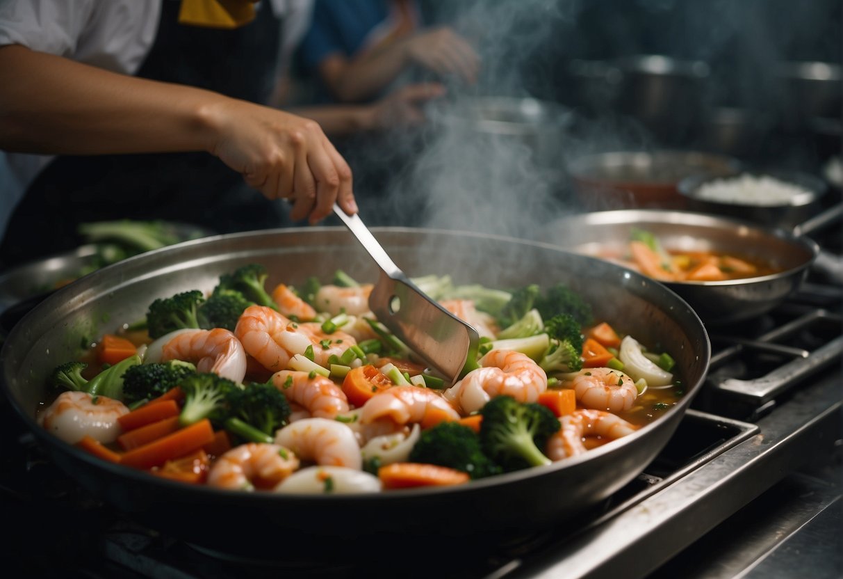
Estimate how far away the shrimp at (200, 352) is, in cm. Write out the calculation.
Edge pixels: (162, 346), (246, 370)
Physical span ≈ 5.8 cm
Span in pixels = √((246 − 162)² + (370 − 346)²) = 87 px
Focal length ≈ 1400 px
Distance = focal length × physical span / span in pixels = 1400 × 5.8 / 87 = 93.3 cm
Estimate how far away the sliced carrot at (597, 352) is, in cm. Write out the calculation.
Edge pixels: (581, 355), (614, 355)
Physical span ≈ 2.3 cm
Span in pixels = 614 − 581 = 33 px
Distance = focal length × physical span / span in pixels = 1400 × 2.3 / 33 = 97.6 cm
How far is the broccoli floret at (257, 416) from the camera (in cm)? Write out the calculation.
Edge pixels: (225, 411), (290, 411)
Physical span ≈ 4.0 cm
Span in pixels = 290 − 225 = 65 px
Distance = focal length × physical span / span in pixels = 1400 × 4.0 / 65 = 86.2 cm
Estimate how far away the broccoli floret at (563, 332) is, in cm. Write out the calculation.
Edge pixels: (545, 321), (583, 342)
Physical span ≈ 3.1 cm
Span in pixels = √((583 − 545)² + (342 − 321)²) = 43 px
Distance = focal length × physical span / span in pixels = 1400 × 3.1 / 43 = 100.9 cm
